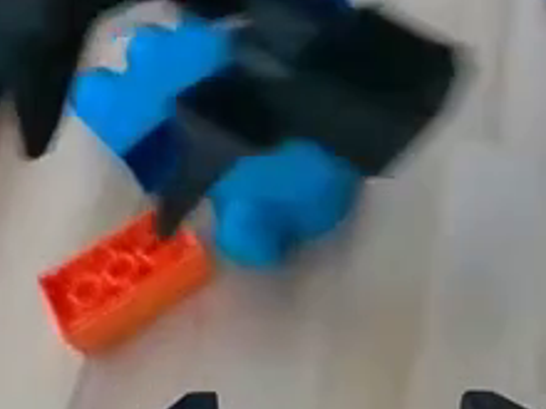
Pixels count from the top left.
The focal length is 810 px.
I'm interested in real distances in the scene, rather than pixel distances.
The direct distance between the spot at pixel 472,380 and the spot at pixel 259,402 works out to 7.8 centimetres.
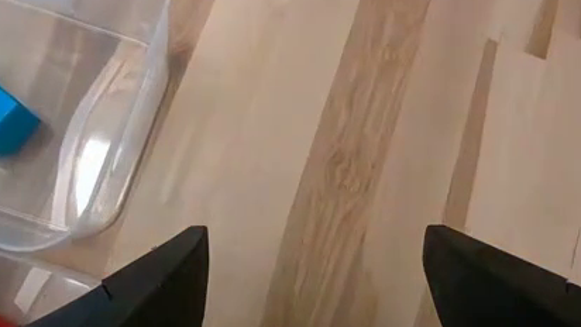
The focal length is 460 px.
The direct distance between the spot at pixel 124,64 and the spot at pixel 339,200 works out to 15.2 centimetres.
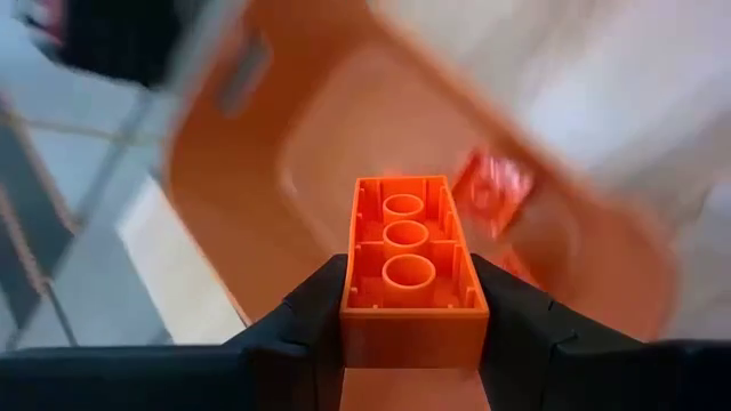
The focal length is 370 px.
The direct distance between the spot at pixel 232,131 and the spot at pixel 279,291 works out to 9.7 centimetres.
